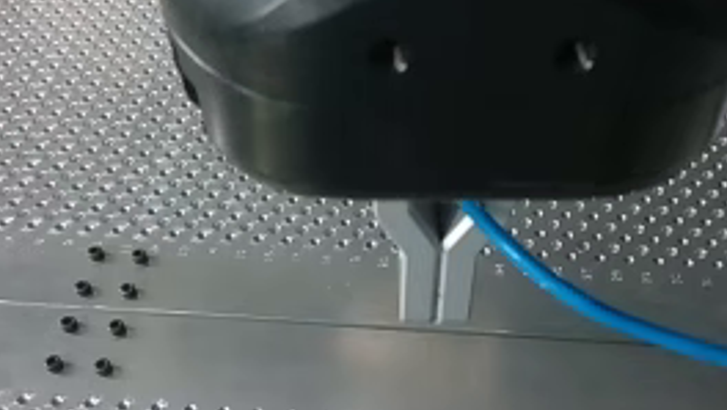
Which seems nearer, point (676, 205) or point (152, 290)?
point (152, 290)

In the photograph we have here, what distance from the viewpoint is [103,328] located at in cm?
53.4

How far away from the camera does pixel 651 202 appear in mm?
619

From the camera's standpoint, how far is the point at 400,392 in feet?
1.652

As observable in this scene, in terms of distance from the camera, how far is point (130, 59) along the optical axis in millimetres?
732

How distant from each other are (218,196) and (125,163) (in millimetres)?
82

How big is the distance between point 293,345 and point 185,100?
26.3 centimetres

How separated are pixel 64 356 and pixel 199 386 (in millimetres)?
89

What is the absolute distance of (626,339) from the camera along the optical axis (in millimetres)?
533

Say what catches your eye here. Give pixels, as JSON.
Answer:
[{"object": "cable", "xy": [673, 342]}]

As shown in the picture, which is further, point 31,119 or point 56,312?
point 31,119

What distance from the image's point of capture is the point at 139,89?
2.310ft

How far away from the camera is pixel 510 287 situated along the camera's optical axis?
56.1cm

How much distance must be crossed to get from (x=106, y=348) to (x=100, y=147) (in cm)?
19.2

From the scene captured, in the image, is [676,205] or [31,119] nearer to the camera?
[676,205]

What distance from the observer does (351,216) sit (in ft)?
1.987

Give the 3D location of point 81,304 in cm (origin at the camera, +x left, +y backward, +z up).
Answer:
(18.5, -54.8, -6.5)

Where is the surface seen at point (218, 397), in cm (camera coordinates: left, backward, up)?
(8.7, -49.9, -11.6)
